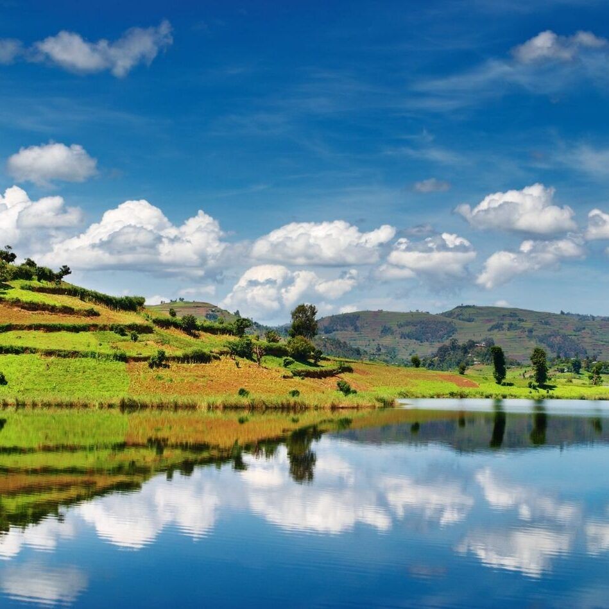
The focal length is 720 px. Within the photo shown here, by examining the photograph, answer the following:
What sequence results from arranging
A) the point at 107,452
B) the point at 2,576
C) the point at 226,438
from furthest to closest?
1. the point at 226,438
2. the point at 107,452
3. the point at 2,576

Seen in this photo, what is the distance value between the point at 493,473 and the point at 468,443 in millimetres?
18626

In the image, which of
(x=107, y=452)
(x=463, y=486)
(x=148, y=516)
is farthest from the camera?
(x=107, y=452)

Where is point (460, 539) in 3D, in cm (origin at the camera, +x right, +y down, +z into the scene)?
(745, 1122, 3434)

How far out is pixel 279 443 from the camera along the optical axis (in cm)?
6719

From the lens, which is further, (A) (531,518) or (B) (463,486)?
(B) (463,486)

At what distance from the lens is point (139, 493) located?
139 ft

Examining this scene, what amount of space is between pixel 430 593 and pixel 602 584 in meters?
7.38

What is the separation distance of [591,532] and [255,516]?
56.4 ft

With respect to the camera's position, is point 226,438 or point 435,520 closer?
point 435,520

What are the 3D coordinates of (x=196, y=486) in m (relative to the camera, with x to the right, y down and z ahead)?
(-6.82, 11.43, 45.22)

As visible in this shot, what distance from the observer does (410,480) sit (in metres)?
49.8

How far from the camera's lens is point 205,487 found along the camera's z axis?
44.9 m

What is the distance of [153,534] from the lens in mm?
33688

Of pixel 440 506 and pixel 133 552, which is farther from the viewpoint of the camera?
pixel 440 506

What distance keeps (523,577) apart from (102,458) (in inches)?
1396

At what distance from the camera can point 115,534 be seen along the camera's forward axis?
33.5m

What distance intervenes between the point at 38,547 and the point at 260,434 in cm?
4396

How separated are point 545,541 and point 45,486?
93.0 ft

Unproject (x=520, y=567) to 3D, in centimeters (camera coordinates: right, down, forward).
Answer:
(899, 1097, 2997)

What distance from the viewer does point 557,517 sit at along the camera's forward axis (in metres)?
39.6

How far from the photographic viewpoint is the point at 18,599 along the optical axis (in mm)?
24609

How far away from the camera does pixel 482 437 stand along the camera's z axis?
78625mm
